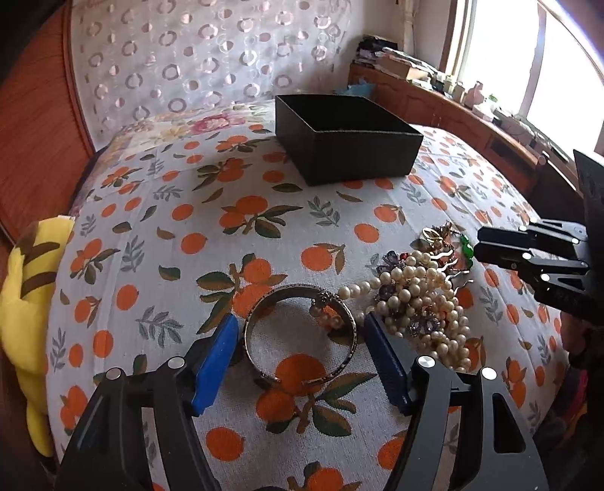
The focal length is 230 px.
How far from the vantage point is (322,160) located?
0.622 ft

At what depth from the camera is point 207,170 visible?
0.224 m

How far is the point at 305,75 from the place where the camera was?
1610mm

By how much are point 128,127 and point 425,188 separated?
1444 millimetres

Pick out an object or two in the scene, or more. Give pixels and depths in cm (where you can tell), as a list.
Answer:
- square black open-topped box [363,155]: 19.8 cm
- open silver metal cuff bangle [295,290]
- orange-print bed cover [169,234]: 16.9 cm

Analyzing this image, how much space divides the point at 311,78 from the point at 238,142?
2.023m

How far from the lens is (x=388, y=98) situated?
1.447 m

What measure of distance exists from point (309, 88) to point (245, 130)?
1.996 m

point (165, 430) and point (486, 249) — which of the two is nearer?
point (165, 430)

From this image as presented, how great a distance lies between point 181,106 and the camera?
146.2cm

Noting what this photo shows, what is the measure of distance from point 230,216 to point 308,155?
86 millimetres

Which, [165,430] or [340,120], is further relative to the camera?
[340,120]

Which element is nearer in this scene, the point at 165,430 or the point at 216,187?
the point at 165,430

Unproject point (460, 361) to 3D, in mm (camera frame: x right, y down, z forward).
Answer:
(104, 68, 115)

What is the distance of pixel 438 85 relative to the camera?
3.958ft

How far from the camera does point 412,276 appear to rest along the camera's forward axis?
13.5cm

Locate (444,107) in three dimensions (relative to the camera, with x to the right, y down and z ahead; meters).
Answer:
(0.911, -0.952, 1.041)

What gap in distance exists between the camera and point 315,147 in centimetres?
17.7
